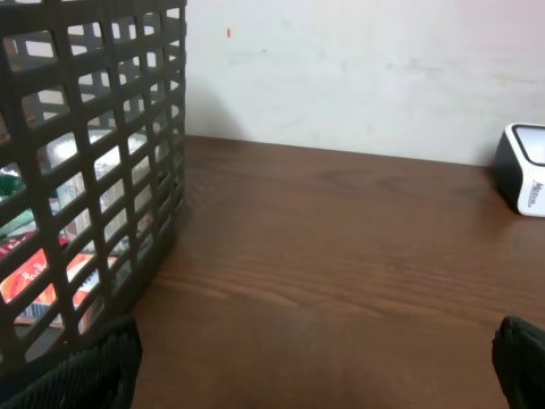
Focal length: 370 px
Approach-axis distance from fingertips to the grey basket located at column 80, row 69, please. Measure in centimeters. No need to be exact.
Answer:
12 centimeters in the pointing direction.
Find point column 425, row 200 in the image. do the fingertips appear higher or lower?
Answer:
The fingertips are lower in the image.
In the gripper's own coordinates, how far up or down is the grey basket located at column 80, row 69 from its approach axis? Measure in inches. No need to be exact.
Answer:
It's 2 inches up in the gripper's frame.
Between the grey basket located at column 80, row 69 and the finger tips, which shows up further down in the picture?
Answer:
In the picture, the finger tips appear further down.
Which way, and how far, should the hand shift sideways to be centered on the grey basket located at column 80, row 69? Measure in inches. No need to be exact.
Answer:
Roughly 5 inches to the left.
